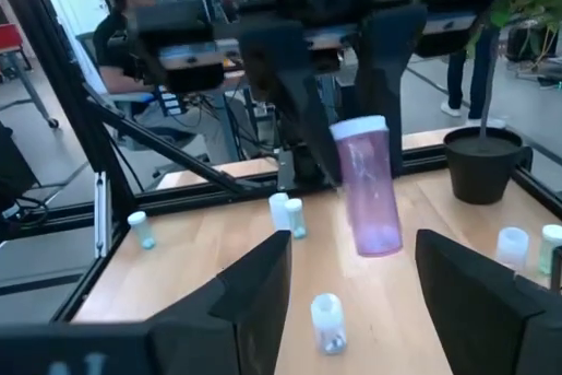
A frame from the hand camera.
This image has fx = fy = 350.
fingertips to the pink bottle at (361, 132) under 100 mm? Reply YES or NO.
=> YES.
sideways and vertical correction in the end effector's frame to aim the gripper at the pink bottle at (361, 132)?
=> 4 mm right, 21 mm up.
